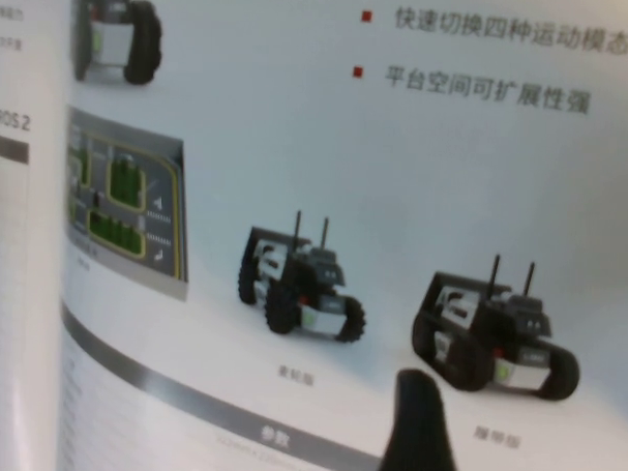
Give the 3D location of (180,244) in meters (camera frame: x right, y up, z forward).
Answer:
(-0.033, -0.002, 0.157)

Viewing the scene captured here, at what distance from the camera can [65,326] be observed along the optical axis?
0.631 ft

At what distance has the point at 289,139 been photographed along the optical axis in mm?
137

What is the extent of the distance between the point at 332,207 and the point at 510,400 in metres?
0.05

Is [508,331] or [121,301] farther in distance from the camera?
[121,301]

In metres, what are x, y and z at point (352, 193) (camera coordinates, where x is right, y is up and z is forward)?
(0.008, 0.009, 0.133)

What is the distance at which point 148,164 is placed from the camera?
15.8cm

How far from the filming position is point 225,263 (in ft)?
0.49

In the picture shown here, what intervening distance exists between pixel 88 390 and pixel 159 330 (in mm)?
40

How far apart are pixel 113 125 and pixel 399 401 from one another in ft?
0.35

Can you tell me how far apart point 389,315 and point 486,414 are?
2.8cm

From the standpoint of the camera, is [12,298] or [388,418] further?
[12,298]

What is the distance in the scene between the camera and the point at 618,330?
0.372 feet

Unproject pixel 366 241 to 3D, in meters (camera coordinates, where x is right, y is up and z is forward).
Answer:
(0.011, -0.001, 0.133)

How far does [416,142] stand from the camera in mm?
125

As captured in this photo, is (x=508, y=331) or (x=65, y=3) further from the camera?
(x=65, y=3)

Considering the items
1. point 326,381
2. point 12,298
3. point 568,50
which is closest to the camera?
point 568,50

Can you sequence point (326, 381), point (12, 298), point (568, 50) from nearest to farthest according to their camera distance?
point (568, 50)
point (326, 381)
point (12, 298)

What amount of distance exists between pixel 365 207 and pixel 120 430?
0.340 ft

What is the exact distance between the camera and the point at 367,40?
12.6 centimetres

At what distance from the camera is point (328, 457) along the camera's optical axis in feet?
0.48

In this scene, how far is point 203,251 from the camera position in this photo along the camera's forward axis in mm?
154
